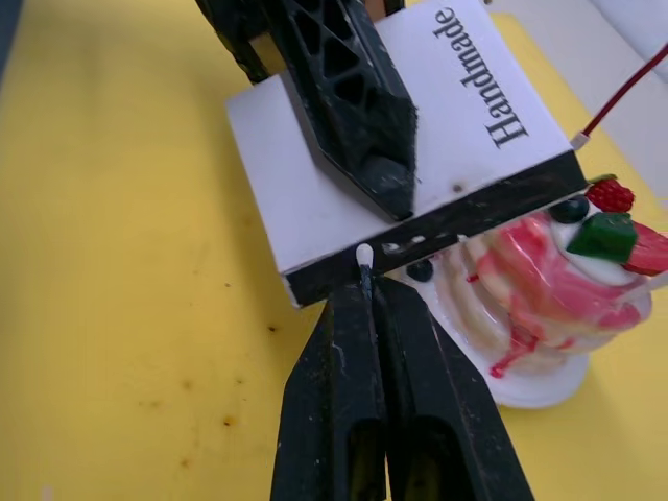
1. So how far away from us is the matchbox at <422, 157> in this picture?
11.3 centimetres.
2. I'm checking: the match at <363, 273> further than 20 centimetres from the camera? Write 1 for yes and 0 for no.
0
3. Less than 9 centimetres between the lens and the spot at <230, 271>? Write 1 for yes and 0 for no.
0
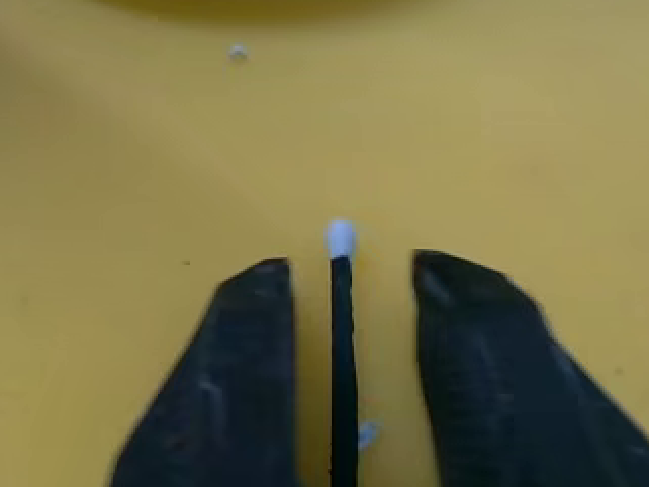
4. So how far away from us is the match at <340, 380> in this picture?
9.8 centimetres.
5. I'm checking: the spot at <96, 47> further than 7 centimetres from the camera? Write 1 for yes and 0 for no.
1
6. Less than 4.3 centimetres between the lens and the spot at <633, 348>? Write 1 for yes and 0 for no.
0
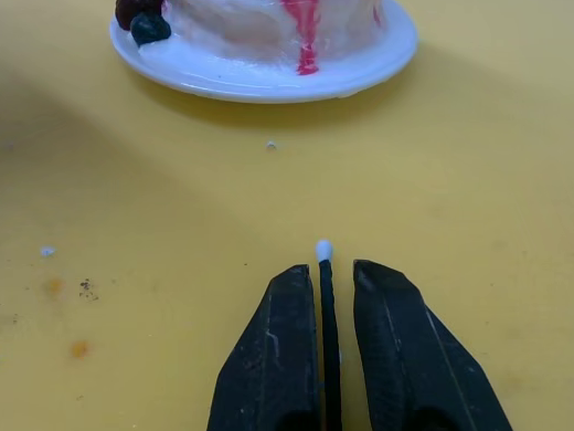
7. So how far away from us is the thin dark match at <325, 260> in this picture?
10.8 centimetres.
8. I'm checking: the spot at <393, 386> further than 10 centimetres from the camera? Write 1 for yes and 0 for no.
0
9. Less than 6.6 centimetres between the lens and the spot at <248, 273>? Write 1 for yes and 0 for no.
0
